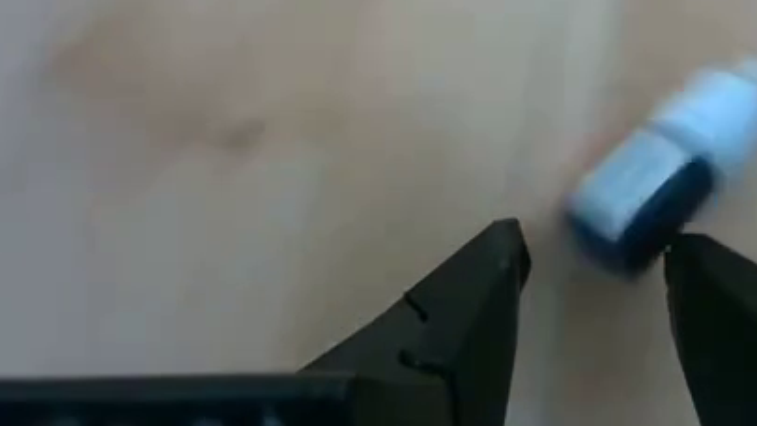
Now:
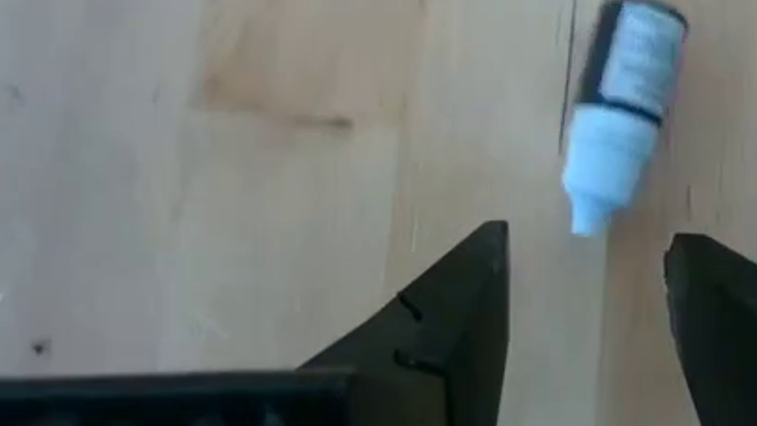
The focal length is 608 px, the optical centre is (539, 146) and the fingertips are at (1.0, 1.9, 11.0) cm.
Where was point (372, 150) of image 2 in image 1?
[285, 156]
